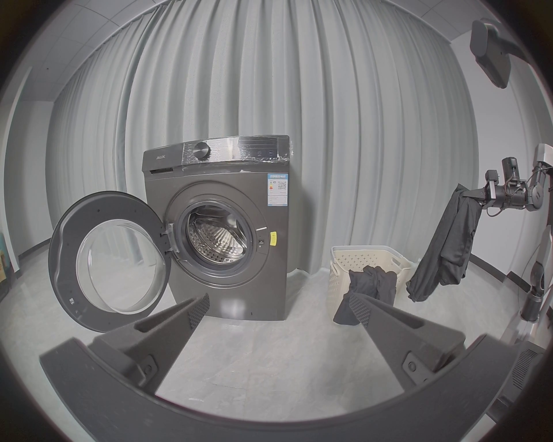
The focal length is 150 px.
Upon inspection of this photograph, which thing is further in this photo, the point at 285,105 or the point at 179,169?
the point at 285,105

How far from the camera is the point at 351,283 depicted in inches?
20.90

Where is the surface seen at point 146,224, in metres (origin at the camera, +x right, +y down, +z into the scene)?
(-0.459, 0.013, 0.426)

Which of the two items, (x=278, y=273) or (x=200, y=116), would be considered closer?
(x=278, y=273)

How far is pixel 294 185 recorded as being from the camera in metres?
0.922

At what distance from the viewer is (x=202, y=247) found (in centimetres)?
70.3

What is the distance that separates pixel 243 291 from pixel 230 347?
0.277 metres

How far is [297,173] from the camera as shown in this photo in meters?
0.912

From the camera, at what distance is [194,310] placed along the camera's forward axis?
78mm

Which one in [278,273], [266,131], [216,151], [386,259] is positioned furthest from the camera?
[266,131]

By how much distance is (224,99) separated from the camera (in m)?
0.767

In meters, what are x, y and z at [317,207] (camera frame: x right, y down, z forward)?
(0.265, -0.082, 0.933)

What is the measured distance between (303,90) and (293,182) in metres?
0.630

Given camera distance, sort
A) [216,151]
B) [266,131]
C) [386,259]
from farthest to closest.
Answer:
[266,131]
[386,259]
[216,151]

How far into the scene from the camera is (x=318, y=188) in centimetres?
89.9

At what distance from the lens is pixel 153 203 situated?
513mm

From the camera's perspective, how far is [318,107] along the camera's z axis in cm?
75.8

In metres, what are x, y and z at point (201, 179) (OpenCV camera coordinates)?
(-0.264, -0.147, 0.486)

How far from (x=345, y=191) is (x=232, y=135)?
828mm

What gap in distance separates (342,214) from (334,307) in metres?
0.593

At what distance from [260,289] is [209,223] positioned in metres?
0.489

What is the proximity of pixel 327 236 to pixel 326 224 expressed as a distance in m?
0.089
